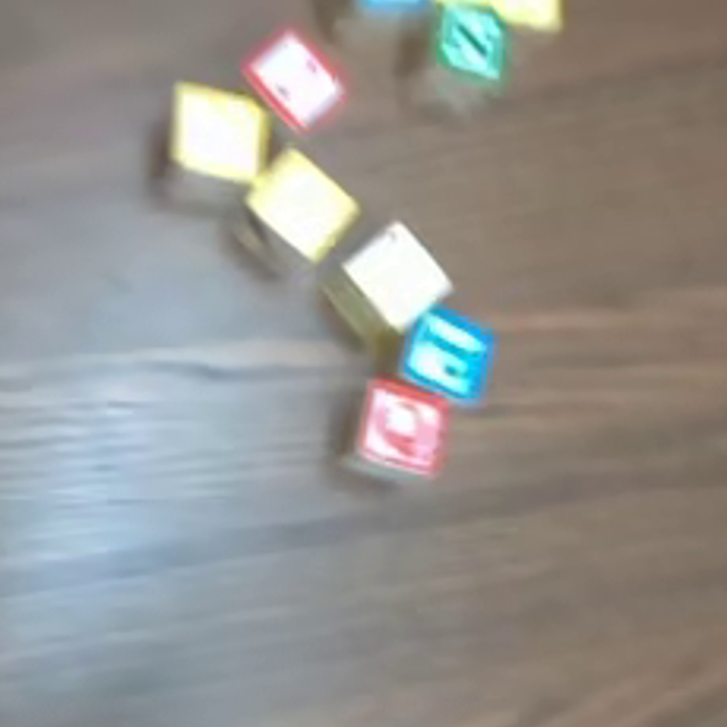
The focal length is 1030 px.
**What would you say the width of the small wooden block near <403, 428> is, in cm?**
Approximately 3.3 centimetres.

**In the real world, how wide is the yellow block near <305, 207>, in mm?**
Approximately 35 millimetres.

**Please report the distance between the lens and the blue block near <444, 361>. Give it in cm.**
Approximately 38.9 centimetres.

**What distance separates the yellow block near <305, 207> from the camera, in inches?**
Approximately 14.8 inches.

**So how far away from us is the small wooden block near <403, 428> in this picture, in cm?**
Approximately 38.3 centimetres.

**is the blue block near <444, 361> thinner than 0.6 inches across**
No.

